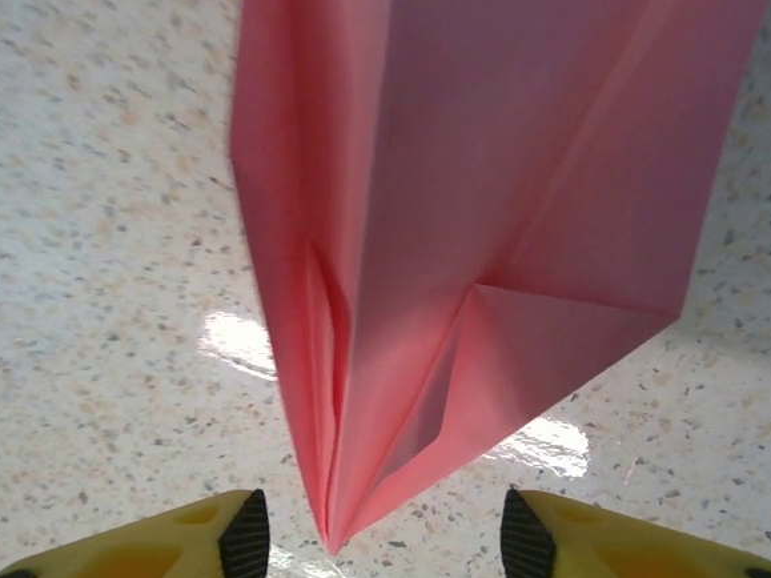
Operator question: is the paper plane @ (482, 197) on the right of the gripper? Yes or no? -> yes
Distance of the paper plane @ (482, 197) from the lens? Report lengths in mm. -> 124 mm
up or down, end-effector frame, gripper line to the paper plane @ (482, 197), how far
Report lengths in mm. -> up 44 mm
